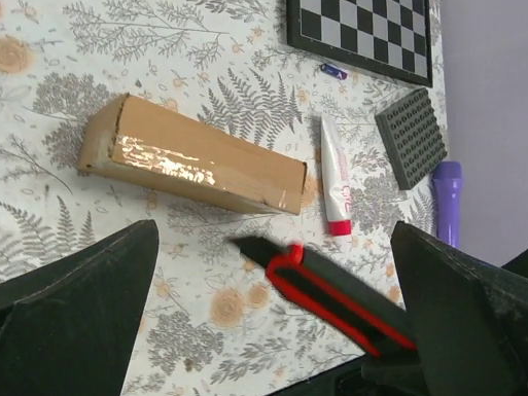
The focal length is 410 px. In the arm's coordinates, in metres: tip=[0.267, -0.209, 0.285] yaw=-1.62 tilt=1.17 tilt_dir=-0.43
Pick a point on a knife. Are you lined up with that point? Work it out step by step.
Knife: pixel (339, 297)
Spot straight below the gripper: (76, 235)
Offset right in the picture: about 0.064 m
Offset up in the picture: about -0.032 m
Picture right, in the arm's axes = (cos(yaw), sin(yaw)) = (cos(-1.62), sin(-1.62)) = (-0.049, -0.999)
Picture up, in the arm's axes = (-sin(yaw), cos(yaw)) = (0.999, -0.049)
Move = offset right * picture right + offset up * picture up = 0.064 * (-0.049, -0.999) + (-0.032) * (0.999, -0.049) = (-0.035, -0.062) m
Goal = tip + move = (0.267, -0.209) + (-0.035, -0.062) = (0.232, -0.271) m
Length of the move = sqrt((-0.035)^2 + (-0.062)^2) = 0.071 m
Lined up (within 0.02 m)? 0.071 >= 0.02, so no
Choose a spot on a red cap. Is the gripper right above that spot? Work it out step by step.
Red cap: pixel (340, 227)
Spot straight below the gripper: (76, 235)
Offset right in the picture: about 0.303 m
Offset up in the picture: about 0.014 m
Picture right, in the arm's axes = (cos(yaw), sin(yaw)) = (cos(-1.62), sin(-1.62)) = (-0.049, -0.999)
Picture up, in the arm's axes = (-sin(yaw), cos(yaw)) = (0.999, -0.049)
Move = offset right * picture right + offset up * picture up = 0.303 * (-0.049, -0.999) + 0.014 * (0.999, -0.049) = (-0.001, -0.303) m
Goal = tip + move = (0.267, -0.209) + (-0.001, -0.303) = (0.266, -0.512) m
Length of the move = sqrt((-0.001)^2 + (-0.303)^2) = 0.303 m
Lined up (within 0.02 m)? 0.303 >= 0.02, so no
